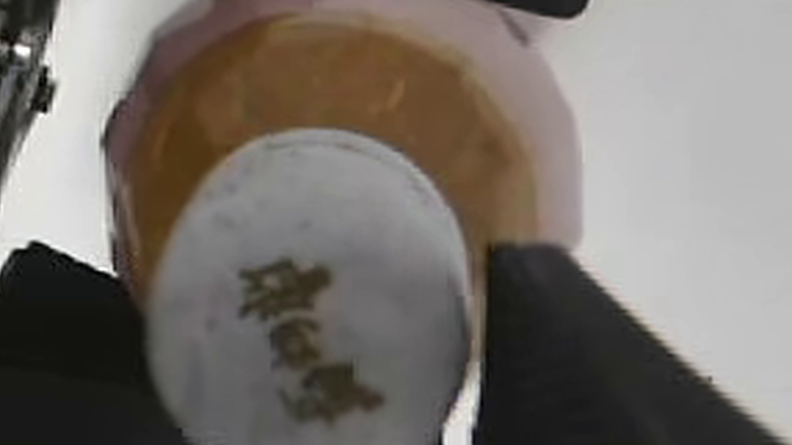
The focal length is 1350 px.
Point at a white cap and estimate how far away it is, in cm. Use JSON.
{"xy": [310, 299], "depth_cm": 11.8}
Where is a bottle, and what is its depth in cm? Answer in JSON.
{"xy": [357, 214], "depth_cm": 11.9}
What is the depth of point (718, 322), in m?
0.331
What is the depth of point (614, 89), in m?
0.326
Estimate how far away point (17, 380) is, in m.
0.178
